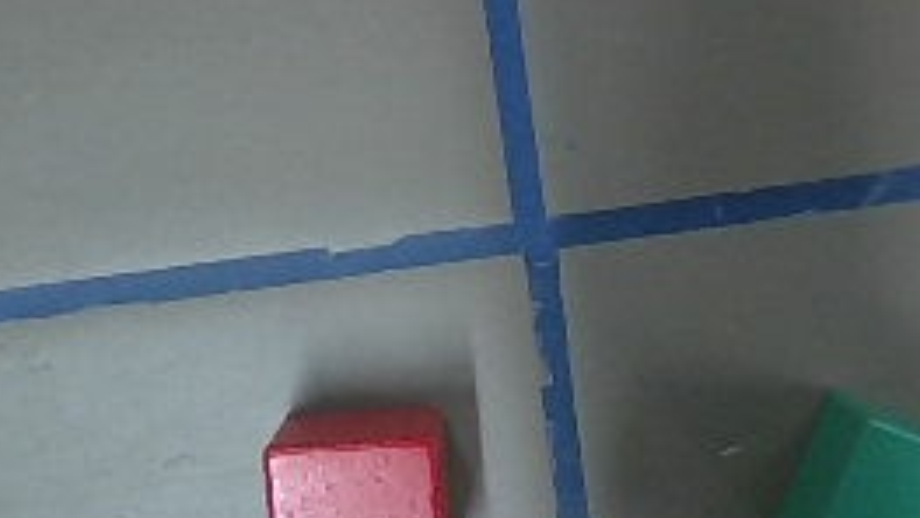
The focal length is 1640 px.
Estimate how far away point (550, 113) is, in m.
0.480
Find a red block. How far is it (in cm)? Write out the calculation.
Location: (355, 477)
Endpoints: (272, 514), (450, 503)
Apparent size = √((450 − 272)² + (514 − 503)²) = 178 px
Real size ≈ 5.0 cm
Depth = focal length × real size / apparent size = 1640 × 5.0 / 178 = 46.1 cm
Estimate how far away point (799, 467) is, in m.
0.494
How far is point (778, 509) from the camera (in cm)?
50.0
